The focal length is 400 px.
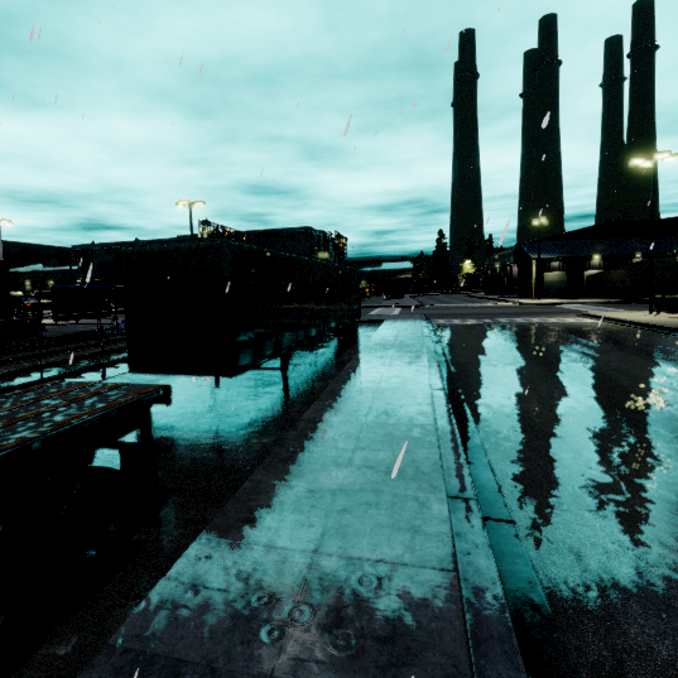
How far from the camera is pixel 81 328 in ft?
100

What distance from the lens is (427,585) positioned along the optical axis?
11.7 ft

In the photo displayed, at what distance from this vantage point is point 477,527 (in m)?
4.33

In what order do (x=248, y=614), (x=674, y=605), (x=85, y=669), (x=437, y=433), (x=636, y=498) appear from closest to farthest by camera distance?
(x=85, y=669)
(x=248, y=614)
(x=674, y=605)
(x=636, y=498)
(x=437, y=433)

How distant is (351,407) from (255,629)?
5556mm

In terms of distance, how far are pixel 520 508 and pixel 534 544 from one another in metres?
0.73

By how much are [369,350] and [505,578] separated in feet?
39.7

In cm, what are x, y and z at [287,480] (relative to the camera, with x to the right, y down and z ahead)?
(-69, 184, 537)

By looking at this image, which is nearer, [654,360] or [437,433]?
[437,433]

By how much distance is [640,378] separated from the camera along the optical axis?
11.8 metres

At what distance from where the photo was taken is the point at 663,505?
17.4 ft

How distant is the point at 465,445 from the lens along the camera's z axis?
23.0 ft

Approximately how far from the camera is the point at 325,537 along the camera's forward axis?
418 centimetres

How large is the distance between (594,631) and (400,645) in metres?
1.65

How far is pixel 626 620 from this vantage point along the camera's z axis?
3578 mm

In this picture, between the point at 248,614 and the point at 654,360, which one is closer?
the point at 248,614

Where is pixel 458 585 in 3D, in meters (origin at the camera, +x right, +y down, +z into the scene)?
(0.98, 2.03, 3.56)

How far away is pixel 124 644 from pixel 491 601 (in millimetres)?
2746

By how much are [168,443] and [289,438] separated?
2.77 meters

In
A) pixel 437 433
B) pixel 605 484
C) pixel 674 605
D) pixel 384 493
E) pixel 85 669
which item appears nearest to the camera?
pixel 85 669

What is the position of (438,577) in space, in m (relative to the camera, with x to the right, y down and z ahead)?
(0.83, 2.03, 3.64)

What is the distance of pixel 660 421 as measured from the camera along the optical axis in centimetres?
830
